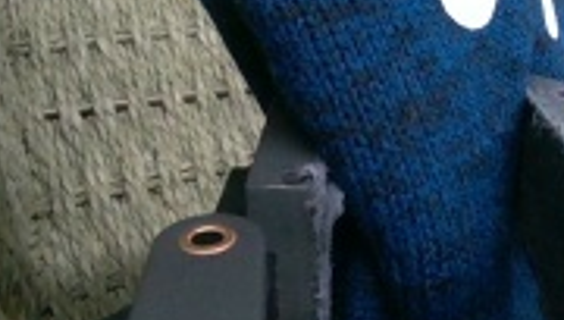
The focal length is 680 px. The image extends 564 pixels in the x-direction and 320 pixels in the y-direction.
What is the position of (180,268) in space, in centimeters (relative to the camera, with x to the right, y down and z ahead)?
(-0.9, 1.0, 6.9)

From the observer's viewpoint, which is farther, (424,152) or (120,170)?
(120,170)

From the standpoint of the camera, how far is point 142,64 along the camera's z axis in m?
0.236

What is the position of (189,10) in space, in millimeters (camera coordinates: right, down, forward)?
(-33, -54, 246)

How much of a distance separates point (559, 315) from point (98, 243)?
0.533 ft

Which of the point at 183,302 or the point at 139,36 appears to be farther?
the point at 139,36

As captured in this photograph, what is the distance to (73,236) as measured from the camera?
0.705 ft

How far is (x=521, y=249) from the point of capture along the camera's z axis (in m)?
0.091

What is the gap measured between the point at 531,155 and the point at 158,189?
0.505ft

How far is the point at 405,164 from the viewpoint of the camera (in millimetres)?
83

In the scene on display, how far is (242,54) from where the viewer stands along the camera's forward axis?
0.100 metres

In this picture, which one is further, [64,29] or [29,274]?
[64,29]

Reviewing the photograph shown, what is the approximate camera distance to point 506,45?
0.090 metres

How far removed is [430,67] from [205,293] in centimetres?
3.9

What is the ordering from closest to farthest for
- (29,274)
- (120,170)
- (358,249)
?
1. (358,249)
2. (29,274)
3. (120,170)

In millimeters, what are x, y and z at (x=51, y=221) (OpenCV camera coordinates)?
(-68, 18, 216)

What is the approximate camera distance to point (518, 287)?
9.1cm

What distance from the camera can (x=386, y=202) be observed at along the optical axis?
0.083 metres

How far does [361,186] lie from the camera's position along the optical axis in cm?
8.3

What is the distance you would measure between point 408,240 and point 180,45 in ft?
0.564

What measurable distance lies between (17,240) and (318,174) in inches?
5.24

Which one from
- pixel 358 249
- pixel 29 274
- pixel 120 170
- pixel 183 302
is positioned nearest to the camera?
pixel 183 302
